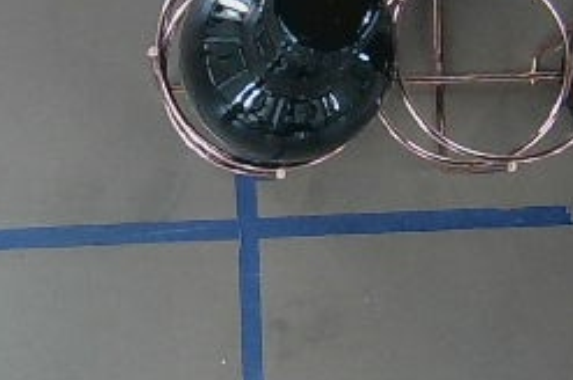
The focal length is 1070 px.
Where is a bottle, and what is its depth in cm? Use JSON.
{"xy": [284, 42], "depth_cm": 25.8}
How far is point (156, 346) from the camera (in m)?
0.513
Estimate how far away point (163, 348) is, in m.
0.513
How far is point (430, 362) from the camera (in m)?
0.513
